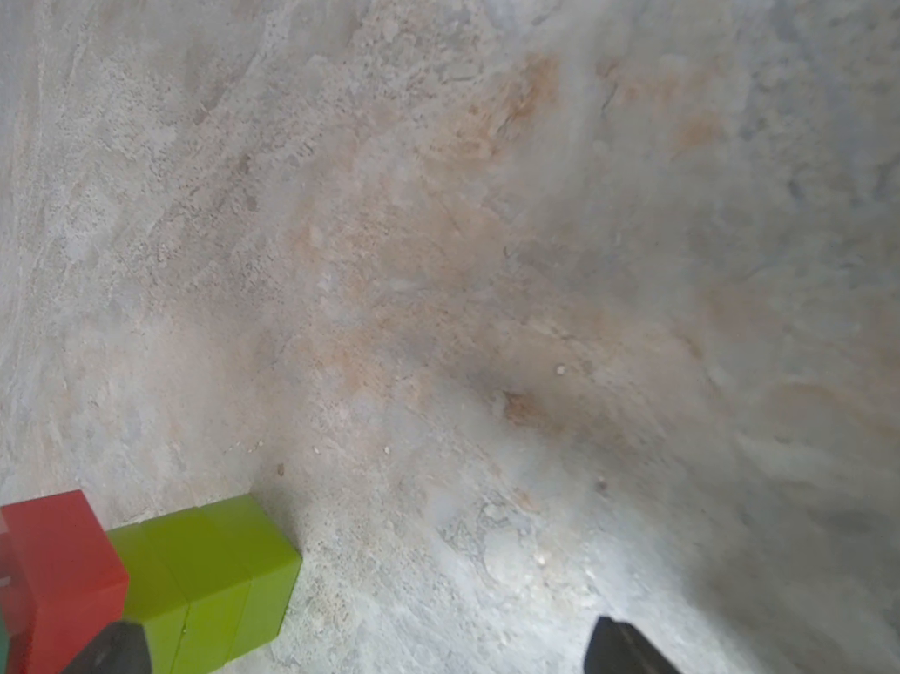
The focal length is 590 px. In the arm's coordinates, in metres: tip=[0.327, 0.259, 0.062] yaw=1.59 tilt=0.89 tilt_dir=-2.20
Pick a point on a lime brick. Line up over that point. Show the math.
Lime brick: at (193, 550)
Going straight down, the gripper lands at: (519, 562)
Offset right in the image ≈ -0.091 m
Offset up in the image ≈ -0.014 m (as if seen from straight overhead; perspective puts the point's pixel above the landing spot)
Image right, in the arm's axes = (cos(yaw), sin(yaw)) = (cos(1.59), sin(1.59)) = (-0.019, 1.000)
Image up, in the arm's axes = (-sin(yaw), cos(yaw)) = (-1.000, -0.019)
Move = offset right · image right + offset up · image up = -0.091 · (-0.019, 1.000) + (-0.014) · (-1.000, -0.019) = (0.016, -0.091) m
New position = tip + move = (0.327, 0.259) + (0.016, -0.091) = (0.343, 0.168) m
Distance to move = √(0.016² + (-0.091)²) = 0.092 m
Lined up before the move (within 0.02 m)? 0.092 ≥ 0.02, so no
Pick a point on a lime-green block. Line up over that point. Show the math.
Lime-green block: at (269, 557)
Going straight down, the gripper lands at: (519, 562)
Offset right in the image ≈ -0.079 m
Offset up in the image ≈ -0.017 m
Image right, in the arm's axes = (cos(yaw), sin(yaw)) = (cos(1.59), sin(1.59)) = (-0.019, 1.000)
Image up, in the arm's axes = (-sin(yaw), cos(yaw)) = (-1.000, -0.019)
Move = offset right · image right + offset up · image up = -0.079 · (-0.019, 1.000) + (-0.017) · (-1.000, -0.019) = (0.019, -0.079) m
New position = tip + move = (0.327, 0.259) + (0.019, -0.079) = (0.346, 0.180) m
Distance to move = √(0.019² + (-0.079)²) = 0.081 m
Lined up before the move (within 0.02 m)? 0.081 ≥ 0.02, so no
